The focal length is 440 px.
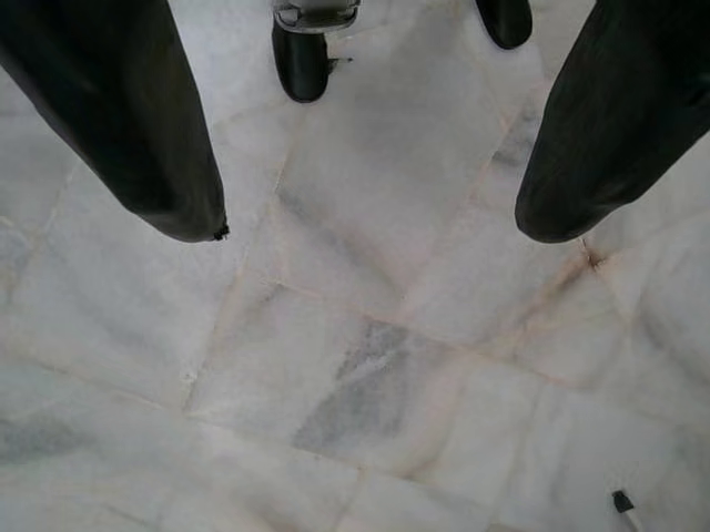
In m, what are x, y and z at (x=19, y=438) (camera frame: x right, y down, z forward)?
(-0.496, 0.249, 0.650)

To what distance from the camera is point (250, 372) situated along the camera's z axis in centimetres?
68.3

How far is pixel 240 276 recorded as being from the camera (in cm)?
65.3

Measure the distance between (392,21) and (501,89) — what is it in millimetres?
190

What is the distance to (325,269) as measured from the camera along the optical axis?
67.1 cm

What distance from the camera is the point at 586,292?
76.5 cm

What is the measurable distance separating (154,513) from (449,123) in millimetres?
766

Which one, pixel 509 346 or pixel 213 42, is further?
pixel 509 346

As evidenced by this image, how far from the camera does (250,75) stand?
60.0 centimetres

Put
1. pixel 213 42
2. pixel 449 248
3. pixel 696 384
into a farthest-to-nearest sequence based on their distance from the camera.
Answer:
pixel 696 384
pixel 449 248
pixel 213 42

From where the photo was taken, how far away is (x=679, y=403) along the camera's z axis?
853mm

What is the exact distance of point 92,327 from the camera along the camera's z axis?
64.0cm

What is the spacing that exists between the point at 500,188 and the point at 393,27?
0.29 metres

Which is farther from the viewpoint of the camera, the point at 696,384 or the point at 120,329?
the point at 696,384

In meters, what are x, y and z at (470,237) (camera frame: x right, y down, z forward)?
(0.186, -0.053, 0.701)

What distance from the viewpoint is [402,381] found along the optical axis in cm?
72.9

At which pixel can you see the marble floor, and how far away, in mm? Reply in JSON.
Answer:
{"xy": [366, 366], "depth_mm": 712}

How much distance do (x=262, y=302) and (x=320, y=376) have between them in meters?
0.15
